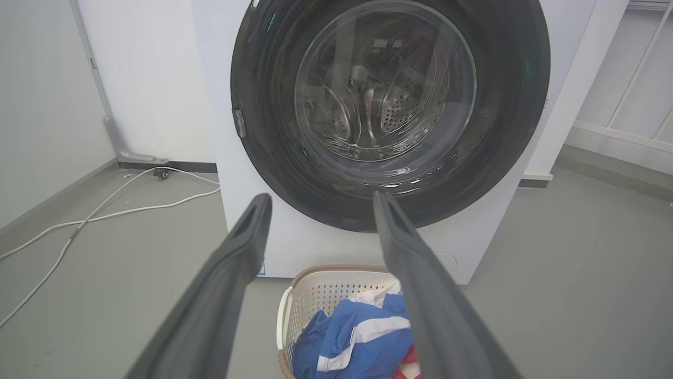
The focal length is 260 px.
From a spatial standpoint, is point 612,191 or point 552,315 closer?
point 552,315

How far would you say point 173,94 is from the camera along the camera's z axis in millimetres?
985

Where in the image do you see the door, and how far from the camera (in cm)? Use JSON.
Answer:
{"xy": [512, 106], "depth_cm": 39.8}

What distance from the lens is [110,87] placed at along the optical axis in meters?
0.968

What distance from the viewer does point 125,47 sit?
0.898m

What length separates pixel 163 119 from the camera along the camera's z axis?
1038 millimetres

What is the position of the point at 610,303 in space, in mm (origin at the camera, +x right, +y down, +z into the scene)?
(759, 333, 658)

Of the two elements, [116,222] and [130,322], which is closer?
[130,322]

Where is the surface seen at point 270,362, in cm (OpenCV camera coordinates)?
(-12.9, 36.4, 51.1)

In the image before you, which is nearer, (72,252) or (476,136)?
(476,136)

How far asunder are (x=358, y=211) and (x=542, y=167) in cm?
114.1

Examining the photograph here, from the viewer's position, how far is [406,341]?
0.461 meters

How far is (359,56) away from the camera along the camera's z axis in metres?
0.429

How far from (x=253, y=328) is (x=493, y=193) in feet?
1.949

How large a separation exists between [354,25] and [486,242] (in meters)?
0.539

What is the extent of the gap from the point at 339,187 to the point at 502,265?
62.7 cm

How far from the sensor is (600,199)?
1.136m

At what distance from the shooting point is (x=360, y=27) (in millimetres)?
399
